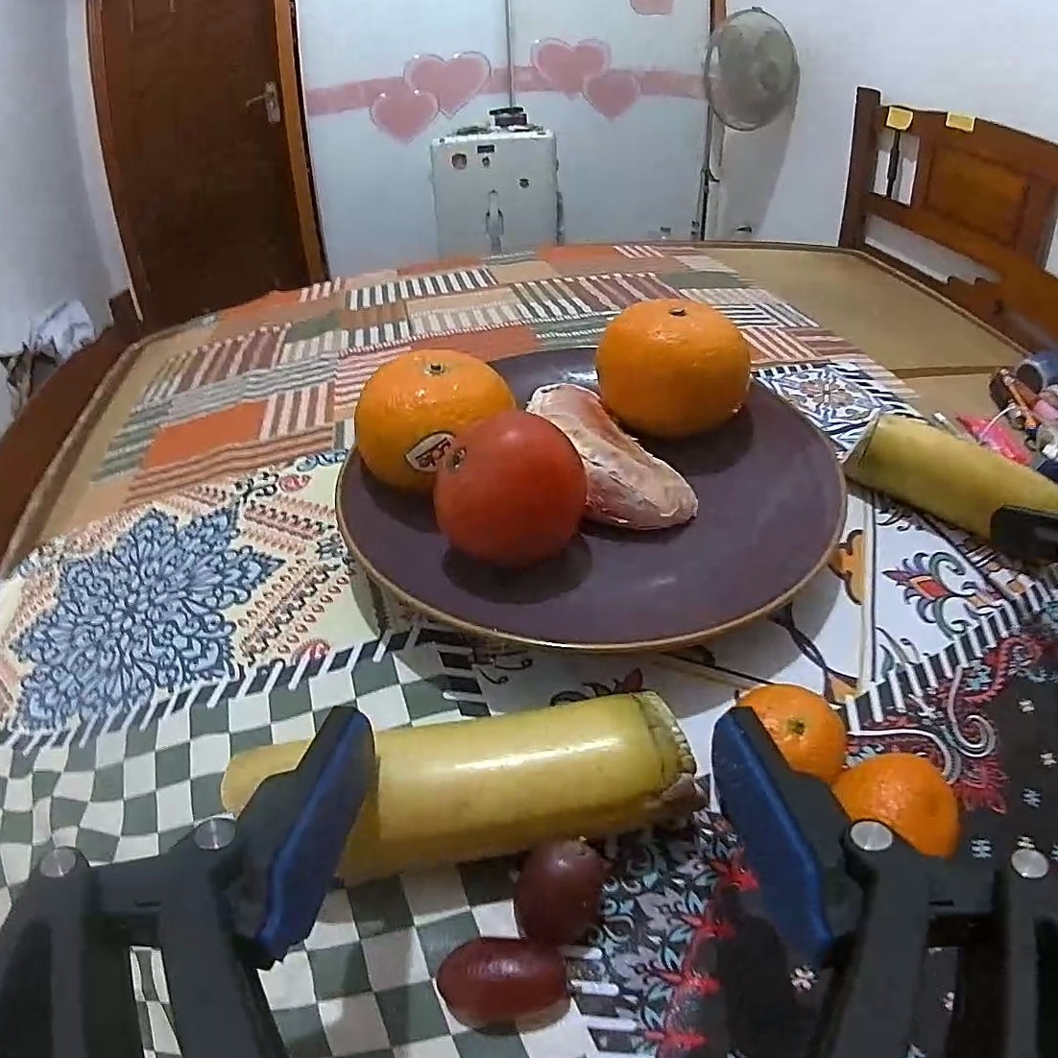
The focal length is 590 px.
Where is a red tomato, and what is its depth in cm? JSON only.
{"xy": [509, 497], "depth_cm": 17.0}
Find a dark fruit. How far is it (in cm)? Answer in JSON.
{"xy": [563, 878], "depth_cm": 11.2}
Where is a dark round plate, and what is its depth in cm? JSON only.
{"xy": [765, 475], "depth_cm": 22.8}
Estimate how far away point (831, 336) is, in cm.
85.3
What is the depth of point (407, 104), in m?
1.469
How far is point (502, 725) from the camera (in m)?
0.129
